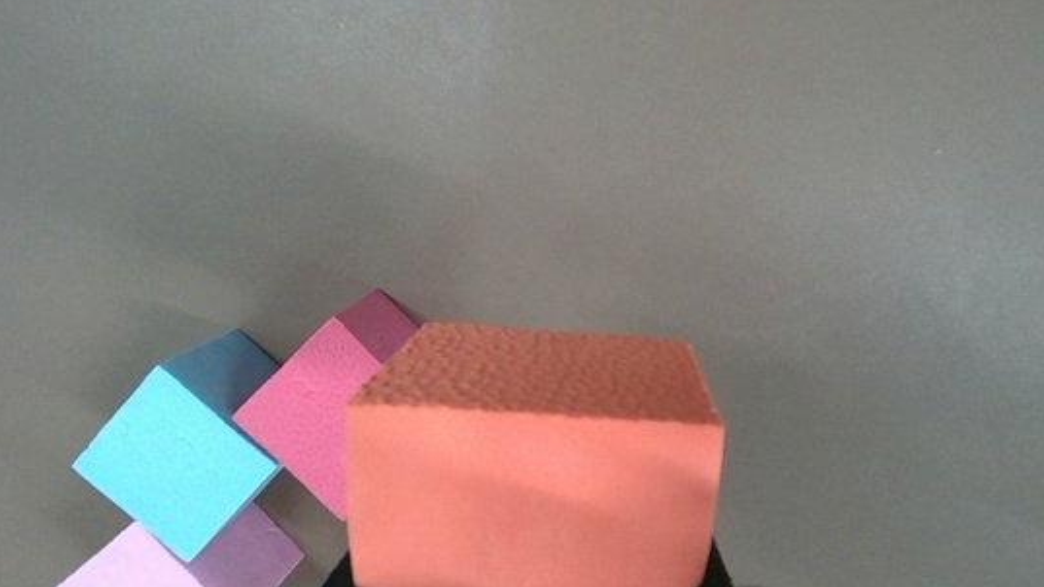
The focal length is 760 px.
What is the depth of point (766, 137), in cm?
32.2
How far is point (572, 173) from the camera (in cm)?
32.7
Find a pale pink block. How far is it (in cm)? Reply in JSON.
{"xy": [133, 580], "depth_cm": 30.5}
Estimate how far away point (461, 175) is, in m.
0.328
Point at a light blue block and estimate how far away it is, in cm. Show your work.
Location: (172, 459)
Endpoints: (140, 386), (260, 488)
Apparent size = √((260 - 140)² + (488 - 386)²) = 157 px
Actual size ≈ 6.0 cm
Depth = focal length × actual size / apparent size = 760 × 6.0 / 157 = 29.0 cm
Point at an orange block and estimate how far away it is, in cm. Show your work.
Location: (533, 469)
Endpoints: (350, 534), (712, 534)
Apparent size = 712 - 350 = 362 px
Actual size ≈ 5.8 cm
Depth = focal length × actual size / apparent size = 760 × 5.8 / 362 = 12.2 cm
